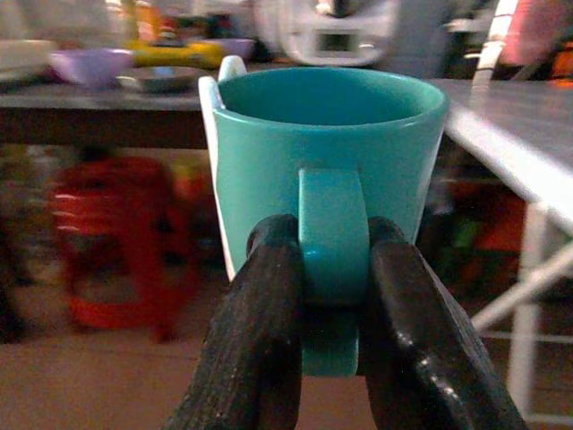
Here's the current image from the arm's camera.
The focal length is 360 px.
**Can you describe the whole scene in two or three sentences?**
A teal mug is held up close to the camera, with its handle between two dark gripper fingers. Behind it is a cluttered surface with bowls and other items, including something white. A red stool stands on the floor at the left, and everything in the background is blurred.

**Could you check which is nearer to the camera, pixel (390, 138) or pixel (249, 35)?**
Pixel (390, 138)

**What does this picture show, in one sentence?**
A dark two-fingered gripper is holding a teal mug by its handle in front of a blurry, cluttered room.

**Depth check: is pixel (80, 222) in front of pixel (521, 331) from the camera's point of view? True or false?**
False

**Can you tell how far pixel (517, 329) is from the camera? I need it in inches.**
28.0 inches

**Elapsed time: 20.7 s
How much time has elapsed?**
The elapsed time is 20.7 seconds.

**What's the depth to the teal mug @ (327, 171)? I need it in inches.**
3.5 inches

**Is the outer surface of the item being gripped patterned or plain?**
Plain, with no visible pattern

